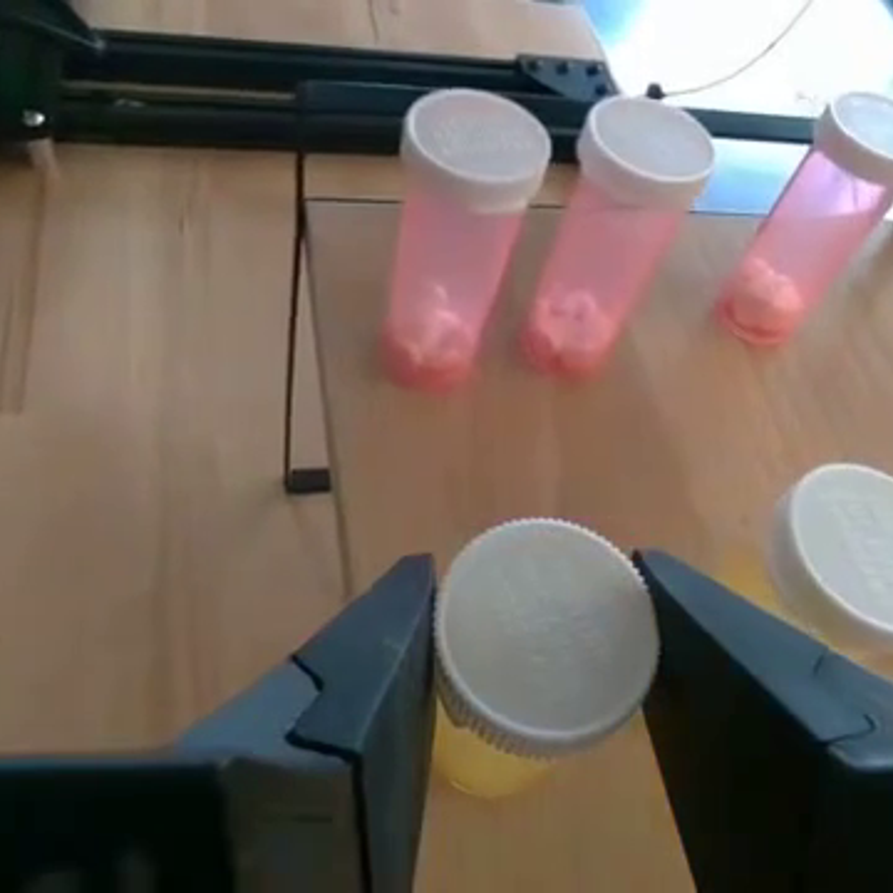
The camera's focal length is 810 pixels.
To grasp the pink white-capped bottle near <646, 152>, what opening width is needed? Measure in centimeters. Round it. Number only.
2

